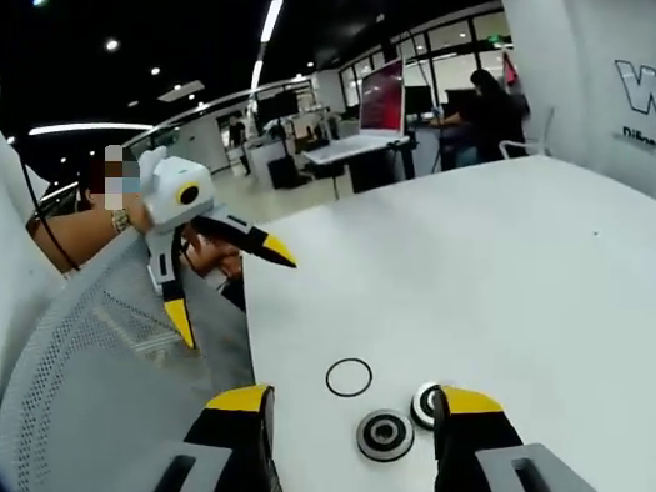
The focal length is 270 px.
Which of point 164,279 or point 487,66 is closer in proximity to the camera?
point 164,279

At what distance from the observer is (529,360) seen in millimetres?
174

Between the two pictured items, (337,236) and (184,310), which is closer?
(184,310)

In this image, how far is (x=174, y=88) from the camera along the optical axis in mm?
3243

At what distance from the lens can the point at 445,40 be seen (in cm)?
263.6

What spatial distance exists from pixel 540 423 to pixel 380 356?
0.164 m

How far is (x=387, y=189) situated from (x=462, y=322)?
0.469 meters

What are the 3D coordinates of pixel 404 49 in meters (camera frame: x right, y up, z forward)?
(1.146, 3.278, 3.337)

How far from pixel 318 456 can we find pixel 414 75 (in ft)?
15.109

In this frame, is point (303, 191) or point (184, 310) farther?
point (303, 191)

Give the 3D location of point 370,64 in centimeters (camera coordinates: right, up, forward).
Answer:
(70.1, 344.0, 407.6)

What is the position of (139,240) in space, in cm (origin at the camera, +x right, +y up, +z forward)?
(-21.6, 0.9, 24.5)

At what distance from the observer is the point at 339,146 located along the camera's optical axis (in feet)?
2.528

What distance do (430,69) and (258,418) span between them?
436.5 cm

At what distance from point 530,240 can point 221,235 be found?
0.448m

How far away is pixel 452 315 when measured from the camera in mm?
253

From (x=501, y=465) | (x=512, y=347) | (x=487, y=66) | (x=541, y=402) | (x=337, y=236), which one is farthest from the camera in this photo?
(x=487, y=66)

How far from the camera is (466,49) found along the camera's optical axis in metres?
2.416

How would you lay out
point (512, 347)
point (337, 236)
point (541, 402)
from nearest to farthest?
point (541, 402)
point (512, 347)
point (337, 236)

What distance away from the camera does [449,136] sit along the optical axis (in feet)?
5.913

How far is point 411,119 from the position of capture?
240.6 centimetres

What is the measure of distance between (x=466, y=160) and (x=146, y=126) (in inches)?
231.05

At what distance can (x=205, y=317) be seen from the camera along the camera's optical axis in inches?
11.08
